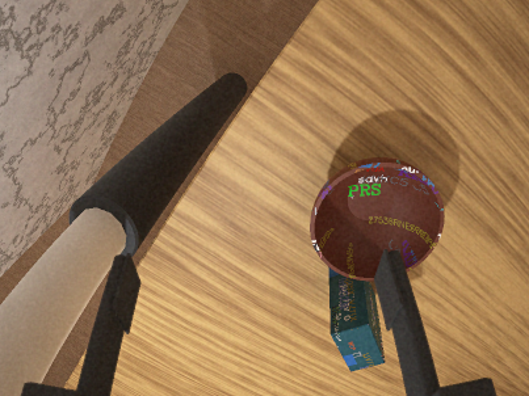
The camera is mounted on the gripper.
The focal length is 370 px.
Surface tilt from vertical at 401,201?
about 55 deg

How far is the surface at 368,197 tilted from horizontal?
about 0 deg

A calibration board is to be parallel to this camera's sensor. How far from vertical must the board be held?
about 61 deg

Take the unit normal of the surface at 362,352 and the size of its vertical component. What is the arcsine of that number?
about 90 deg

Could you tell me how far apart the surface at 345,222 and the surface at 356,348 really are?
about 4.7 inches

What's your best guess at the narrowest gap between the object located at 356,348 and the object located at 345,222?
about 0.4 inches

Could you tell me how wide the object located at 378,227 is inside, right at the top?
about 4.3 inches

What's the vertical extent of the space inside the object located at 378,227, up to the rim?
about 1.9 inches

